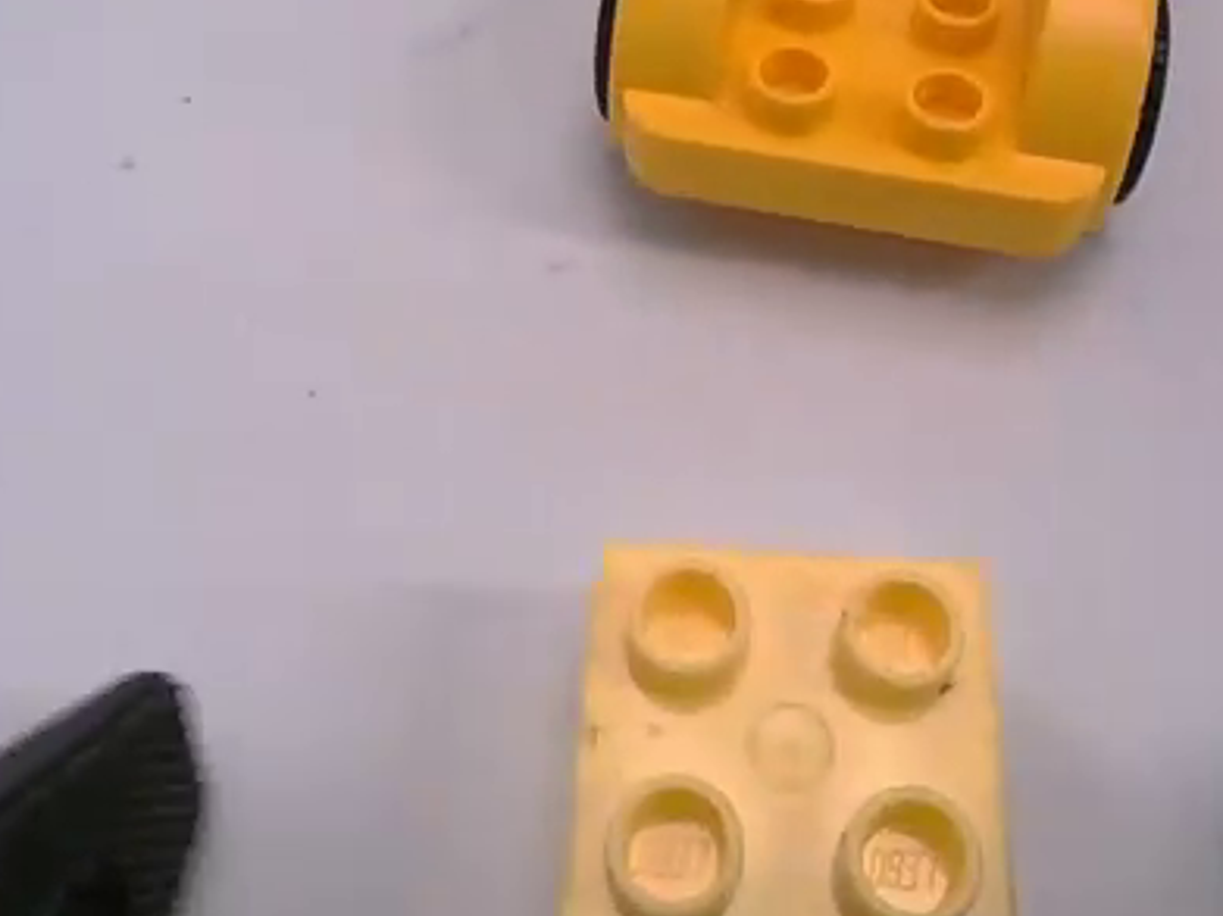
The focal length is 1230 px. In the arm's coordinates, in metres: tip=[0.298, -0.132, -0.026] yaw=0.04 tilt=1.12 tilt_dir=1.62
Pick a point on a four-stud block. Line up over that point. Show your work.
Four-stud block: at (786, 783)
Where the gripper would land: (736, 736)
Error right in the image ≈ 0.004 m
Error up in the image ≈ -0.005 m
Image right, in the arm's axes = (cos(yaw), sin(yaw)) = (cos(0.04), sin(0.04)) = (0.999, 0.040)
Image up, in the arm's axes = (-sin(yaw), cos(yaw)) = (-0.040, 0.999)
Move = error right × image right + error up × image up = 0.004 × (0.999, 0.040) + (-0.005) × (-0.040, 0.999) = (0.004, -0.005) m
New position = tip + move = (0.298, -0.132) + (0.004, -0.005) = (0.302, -0.137) m
Length of the move = √(0.004² + (-0.005)²) = 0.006 m
Already lined up (within 0.02 m)? 0.006 < 0.02, so yes
